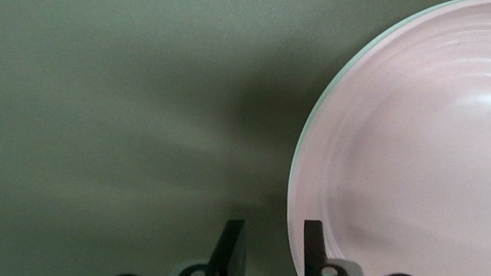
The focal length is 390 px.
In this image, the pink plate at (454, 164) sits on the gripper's right.
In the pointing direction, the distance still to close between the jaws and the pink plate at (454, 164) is 4.7 centimeters.
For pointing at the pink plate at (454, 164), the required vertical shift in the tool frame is up.
